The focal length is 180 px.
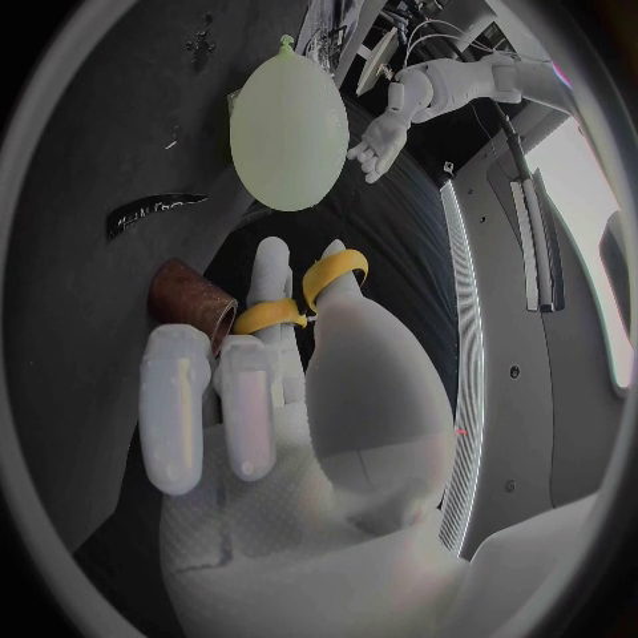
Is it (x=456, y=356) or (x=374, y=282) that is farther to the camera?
(x=456, y=356)

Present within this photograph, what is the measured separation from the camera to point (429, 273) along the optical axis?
1.32 meters

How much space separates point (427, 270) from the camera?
1.31 metres

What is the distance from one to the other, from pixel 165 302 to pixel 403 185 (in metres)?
2.07

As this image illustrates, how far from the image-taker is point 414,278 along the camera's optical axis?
1.18m

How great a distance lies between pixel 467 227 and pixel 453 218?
0.31 meters

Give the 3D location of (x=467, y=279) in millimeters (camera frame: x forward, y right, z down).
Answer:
(1397, 1553, -310)

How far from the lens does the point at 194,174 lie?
173 millimetres

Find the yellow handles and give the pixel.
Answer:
(307, 299)

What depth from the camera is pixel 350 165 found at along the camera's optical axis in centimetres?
118.0

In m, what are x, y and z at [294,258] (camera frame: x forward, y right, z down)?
(0.780, -0.086, -0.213)

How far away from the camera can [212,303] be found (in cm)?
20.1

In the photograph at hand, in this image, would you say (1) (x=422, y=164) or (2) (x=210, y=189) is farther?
(1) (x=422, y=164)

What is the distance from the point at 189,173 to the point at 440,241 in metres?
2.20

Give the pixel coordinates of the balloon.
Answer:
(287, 129)

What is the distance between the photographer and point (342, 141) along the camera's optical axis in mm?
163

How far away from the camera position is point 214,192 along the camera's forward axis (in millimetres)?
235

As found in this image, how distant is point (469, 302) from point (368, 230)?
1.20 metres

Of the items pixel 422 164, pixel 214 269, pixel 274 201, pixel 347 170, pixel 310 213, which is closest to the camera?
pixel 274 201
